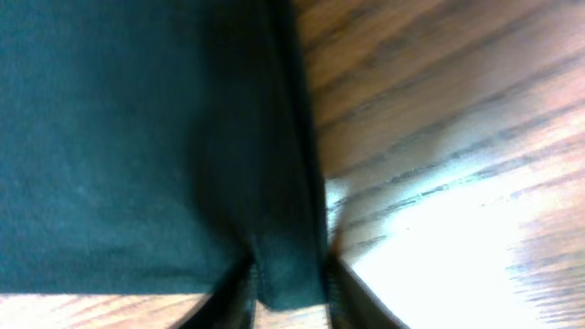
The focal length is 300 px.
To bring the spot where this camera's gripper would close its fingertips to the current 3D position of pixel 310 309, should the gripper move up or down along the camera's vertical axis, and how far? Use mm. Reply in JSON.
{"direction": "down", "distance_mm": 19}

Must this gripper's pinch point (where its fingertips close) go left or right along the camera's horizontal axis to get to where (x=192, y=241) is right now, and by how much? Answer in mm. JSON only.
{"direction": "left", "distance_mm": 31}

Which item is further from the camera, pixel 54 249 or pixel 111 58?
pixel 54 249

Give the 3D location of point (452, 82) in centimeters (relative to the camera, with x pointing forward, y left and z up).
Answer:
(6.0, -3.3, 1.7)

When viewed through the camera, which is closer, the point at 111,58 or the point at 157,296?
the point at 111,58

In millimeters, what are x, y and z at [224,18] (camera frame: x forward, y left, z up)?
(63, 14, 31)

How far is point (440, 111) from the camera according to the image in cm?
6.4

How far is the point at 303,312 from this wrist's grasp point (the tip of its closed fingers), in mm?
27

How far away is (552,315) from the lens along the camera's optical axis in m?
0.095

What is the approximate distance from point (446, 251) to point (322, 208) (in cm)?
4.0

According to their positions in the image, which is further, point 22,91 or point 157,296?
point 157,296

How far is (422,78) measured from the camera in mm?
61

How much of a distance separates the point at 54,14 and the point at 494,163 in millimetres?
107

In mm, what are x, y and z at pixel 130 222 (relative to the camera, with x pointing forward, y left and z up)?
(94, 51, -19)

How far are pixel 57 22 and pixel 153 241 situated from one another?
0.216 feet

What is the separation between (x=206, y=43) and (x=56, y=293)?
12.2 centimetres

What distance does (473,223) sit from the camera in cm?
7.9

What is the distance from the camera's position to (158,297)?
0.378 feet

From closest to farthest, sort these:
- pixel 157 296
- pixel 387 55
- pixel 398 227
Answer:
pixel 387 55
pixel 398 227
pixel 157 296

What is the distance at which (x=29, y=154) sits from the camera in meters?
0.084

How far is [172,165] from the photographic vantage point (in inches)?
3.22

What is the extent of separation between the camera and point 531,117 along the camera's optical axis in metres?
0.062

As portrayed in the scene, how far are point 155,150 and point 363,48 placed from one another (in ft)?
0.191

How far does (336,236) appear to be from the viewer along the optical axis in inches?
3.46

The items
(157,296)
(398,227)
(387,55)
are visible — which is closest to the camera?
(387,55)

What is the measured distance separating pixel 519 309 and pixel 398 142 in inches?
3.02

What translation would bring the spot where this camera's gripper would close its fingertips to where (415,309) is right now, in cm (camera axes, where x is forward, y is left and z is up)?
(0.8, -4.4, -1.6)
